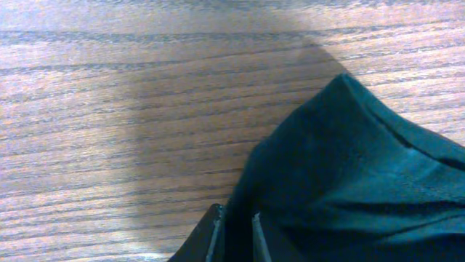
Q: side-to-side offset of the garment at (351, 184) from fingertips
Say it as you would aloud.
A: Right by two inches
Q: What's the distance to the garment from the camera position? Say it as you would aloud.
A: Four inches
